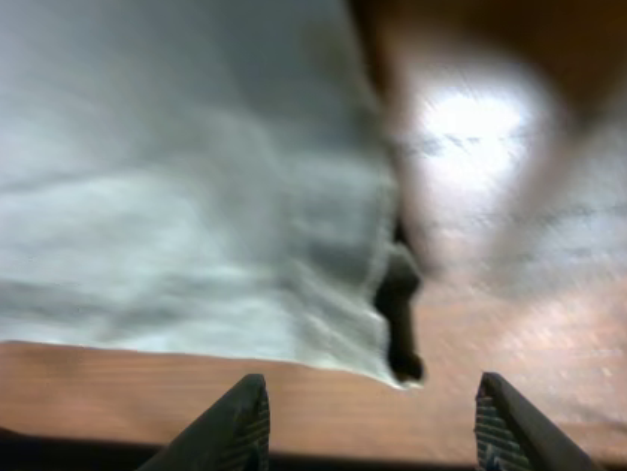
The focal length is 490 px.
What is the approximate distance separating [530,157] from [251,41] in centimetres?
4.6

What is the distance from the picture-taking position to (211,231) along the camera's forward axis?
0.355 ft

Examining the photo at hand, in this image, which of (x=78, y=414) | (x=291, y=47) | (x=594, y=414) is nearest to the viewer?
(x=291, y=47)

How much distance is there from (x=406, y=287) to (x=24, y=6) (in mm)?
83

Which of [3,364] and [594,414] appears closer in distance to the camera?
[594,414]

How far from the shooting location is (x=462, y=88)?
0.224ft

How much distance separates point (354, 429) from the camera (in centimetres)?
17.0

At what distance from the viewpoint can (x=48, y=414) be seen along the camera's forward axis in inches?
10.50

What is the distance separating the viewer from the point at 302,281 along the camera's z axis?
4.27 inches

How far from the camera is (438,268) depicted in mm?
97

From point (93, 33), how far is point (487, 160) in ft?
0.214

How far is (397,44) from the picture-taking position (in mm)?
67

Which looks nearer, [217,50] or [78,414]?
[217,50]

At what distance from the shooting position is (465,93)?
0.225 ft

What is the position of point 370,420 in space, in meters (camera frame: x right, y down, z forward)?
(0.020, 0.062, 0.161)

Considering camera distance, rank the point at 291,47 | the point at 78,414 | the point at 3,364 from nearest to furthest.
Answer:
the point at 291,47 → the point at 3,364 → the point at 78,414

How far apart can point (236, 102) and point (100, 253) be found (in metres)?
0.067

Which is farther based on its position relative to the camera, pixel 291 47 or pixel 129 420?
pixel 129 420

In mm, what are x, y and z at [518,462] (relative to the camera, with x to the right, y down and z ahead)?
(30, 33, 67)

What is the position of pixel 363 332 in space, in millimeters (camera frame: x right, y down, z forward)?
(12, 22, 110)

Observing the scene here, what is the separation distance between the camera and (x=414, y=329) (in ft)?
0.378
